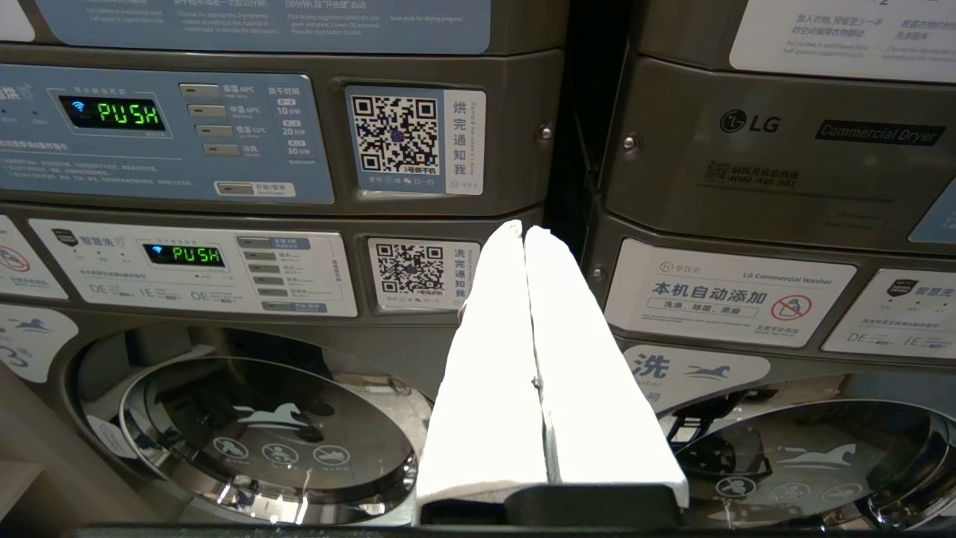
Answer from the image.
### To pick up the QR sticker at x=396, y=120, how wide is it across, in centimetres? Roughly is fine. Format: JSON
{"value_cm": 6}

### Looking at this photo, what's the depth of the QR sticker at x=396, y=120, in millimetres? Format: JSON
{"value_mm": 354}

